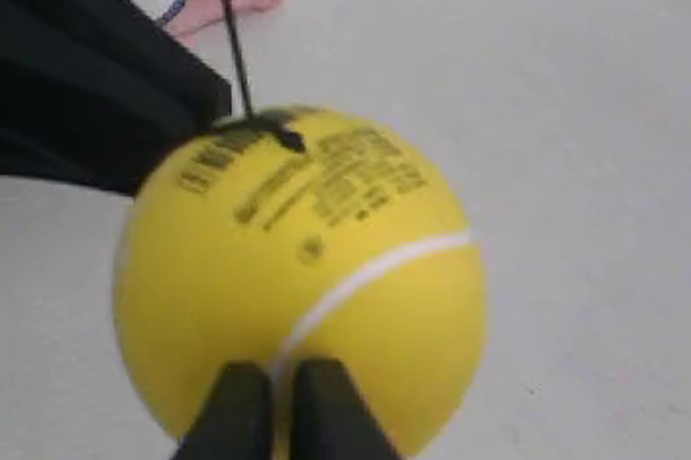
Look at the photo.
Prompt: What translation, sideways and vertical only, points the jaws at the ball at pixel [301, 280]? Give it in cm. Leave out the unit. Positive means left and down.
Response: [-0.2, -1.8]

